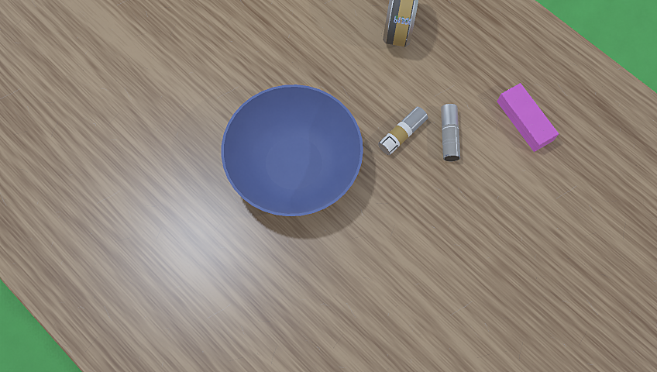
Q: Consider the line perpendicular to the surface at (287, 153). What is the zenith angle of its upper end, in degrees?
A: 0°.
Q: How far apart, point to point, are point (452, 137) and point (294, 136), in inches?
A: 7.8 inches.
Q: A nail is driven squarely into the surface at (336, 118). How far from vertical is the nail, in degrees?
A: 58°.
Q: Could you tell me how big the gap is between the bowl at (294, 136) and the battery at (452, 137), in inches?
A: 4.3 inches.
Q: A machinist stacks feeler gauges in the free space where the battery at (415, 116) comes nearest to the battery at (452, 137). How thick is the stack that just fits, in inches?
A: 0.7 inches.
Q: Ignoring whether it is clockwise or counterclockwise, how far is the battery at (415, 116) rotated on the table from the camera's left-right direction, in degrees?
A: 45°.
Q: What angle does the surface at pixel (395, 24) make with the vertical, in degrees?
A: 34°.
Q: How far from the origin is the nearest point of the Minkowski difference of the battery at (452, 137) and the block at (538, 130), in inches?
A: 2.2 inches.
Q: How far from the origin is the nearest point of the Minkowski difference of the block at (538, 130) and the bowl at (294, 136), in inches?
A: 7.6 inches.
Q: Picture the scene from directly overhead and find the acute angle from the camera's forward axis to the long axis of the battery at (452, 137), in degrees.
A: 0°.
